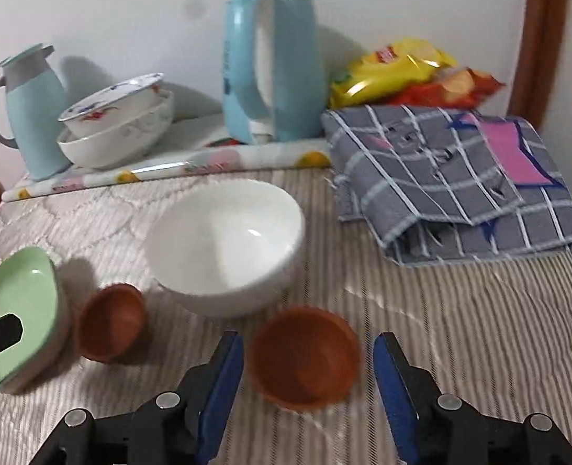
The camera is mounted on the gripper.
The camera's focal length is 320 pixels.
pixel 432,453 or pixel 390,252 farther away: pixel 390,252
depth to pixel 349,300 (m): 0.248
range to pixel 356,133 (m): 0.301
